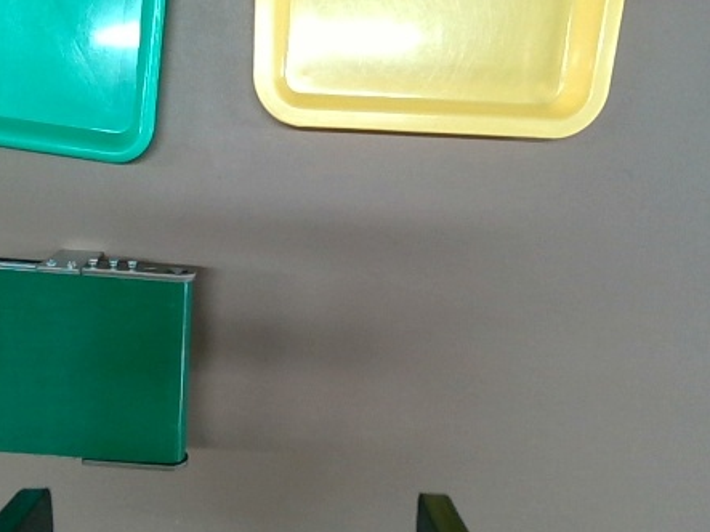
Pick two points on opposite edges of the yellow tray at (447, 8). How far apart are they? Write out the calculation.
Physical size ≈ 26.6 cm
Opposite edges: (255, 17), (621, 17)
Apparent size = 621 - 255 = 366 px
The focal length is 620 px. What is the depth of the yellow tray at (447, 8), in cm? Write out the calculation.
Depth = focal length * physical size / apparent size = 620 * 26.6 / 366 = 45.1 cm
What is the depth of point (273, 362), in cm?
54.0
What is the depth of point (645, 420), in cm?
55.5
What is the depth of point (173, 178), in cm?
50.1
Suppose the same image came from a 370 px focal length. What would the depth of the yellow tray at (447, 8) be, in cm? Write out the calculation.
Depth = focal length * physical size / apparent size = 370 * 26.6 / 366 = 26.9 cm
